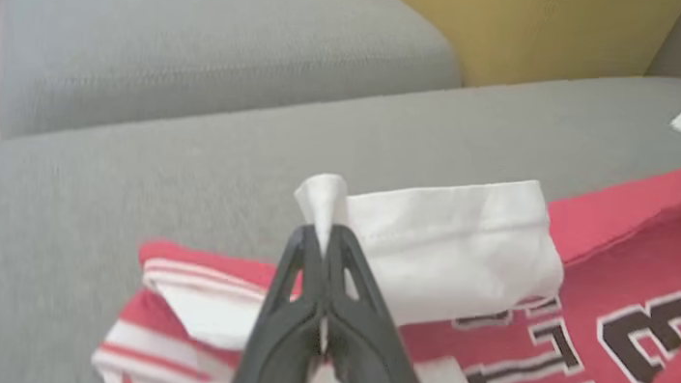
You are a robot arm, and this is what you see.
1. The spot at pixel (329,161) and the spot at pixel (52,181): which one is nearer to the camera?
the spot at pixel (52,181)
2. If you measured from the camera, would the spot at pixel (604,82) or the spot at pixel (572,109) be closer?
the spot at pixel (572,109)
3. how far away is the spot at pixel (284,167) from the camera in this shot
30.0cm
4. What's the camera depth reading for the spot at pixel (445,248)?
14.9cm
5. Estimate the camera's range to the spot at pixel (379,210).
14.1cm
